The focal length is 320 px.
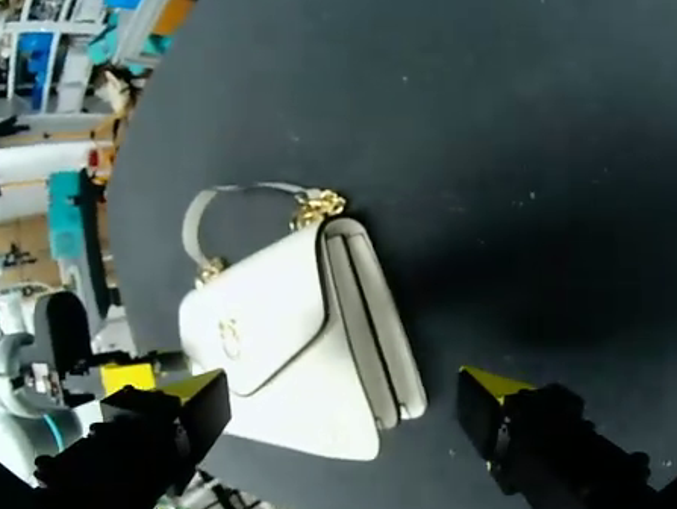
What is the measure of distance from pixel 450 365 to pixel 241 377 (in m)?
0.136

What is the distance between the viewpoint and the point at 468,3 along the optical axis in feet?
0.435

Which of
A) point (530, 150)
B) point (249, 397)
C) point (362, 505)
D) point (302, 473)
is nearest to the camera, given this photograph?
point (530, 150)

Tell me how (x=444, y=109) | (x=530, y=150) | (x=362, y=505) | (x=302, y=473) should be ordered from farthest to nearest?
(x=302, y=473) → (x=362, y=505) → (x=444, y=109) → (x=530, y=150)

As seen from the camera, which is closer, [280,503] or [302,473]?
[302,473]

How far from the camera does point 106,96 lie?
241.7 centimetres

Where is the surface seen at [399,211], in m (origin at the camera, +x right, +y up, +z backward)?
(0.035, 0.025, -0.182)

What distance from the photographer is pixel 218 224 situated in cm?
30.1

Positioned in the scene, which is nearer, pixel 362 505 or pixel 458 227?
pixel 458 227

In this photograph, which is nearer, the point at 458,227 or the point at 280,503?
the point at 458,227

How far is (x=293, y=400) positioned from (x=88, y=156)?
3822mm

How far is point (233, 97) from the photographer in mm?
267

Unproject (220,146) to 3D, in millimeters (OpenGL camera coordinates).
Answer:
(-116, 106, -287)

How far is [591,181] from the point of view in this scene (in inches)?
4.49

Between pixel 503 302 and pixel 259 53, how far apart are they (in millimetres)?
272

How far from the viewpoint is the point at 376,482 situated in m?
0.221

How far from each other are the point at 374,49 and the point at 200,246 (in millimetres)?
264

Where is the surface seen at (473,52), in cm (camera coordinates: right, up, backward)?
(7.3, 11.1, -13.9)

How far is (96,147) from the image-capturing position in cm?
261.7

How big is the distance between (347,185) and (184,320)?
0.628ft

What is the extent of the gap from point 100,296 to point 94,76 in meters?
2.674

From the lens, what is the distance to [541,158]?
0.129 meters

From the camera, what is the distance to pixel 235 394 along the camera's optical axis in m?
0.212
